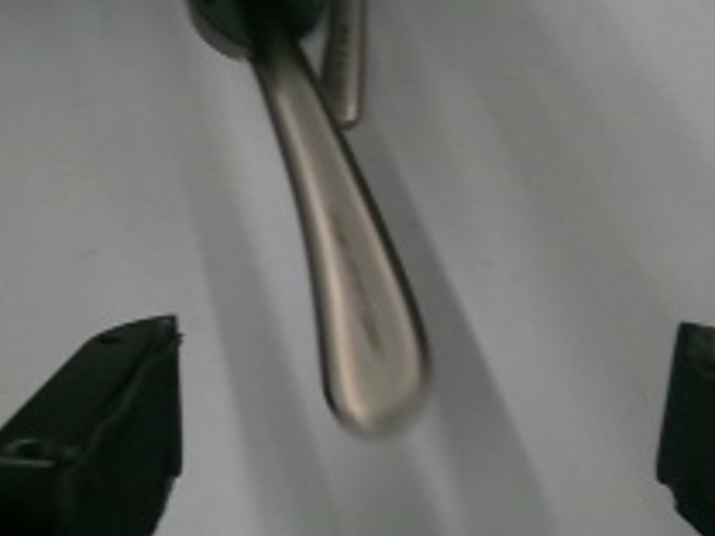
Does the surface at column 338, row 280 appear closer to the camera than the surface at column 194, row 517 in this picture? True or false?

True

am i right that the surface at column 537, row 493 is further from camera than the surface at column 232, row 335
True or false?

False

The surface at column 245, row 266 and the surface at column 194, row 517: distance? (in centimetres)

The 3D distance between the surface at column 245, row 266 and the surface at column 194, row 517 comes to 6.6 cm.

